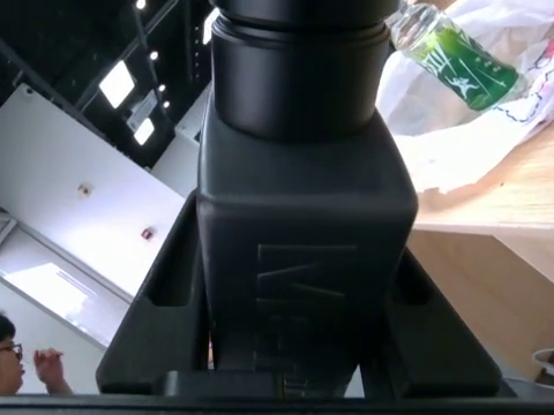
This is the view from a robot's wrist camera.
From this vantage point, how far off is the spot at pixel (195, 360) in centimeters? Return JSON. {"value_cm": 6.8}
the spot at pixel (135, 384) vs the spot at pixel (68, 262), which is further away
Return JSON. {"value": "spot at pixel (68, 262)"}
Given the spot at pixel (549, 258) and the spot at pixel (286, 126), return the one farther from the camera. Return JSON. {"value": "spot at pixel (549, 258)"}
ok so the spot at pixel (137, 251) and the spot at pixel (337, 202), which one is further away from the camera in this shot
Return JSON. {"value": "spot at pixel (137, 251)"}
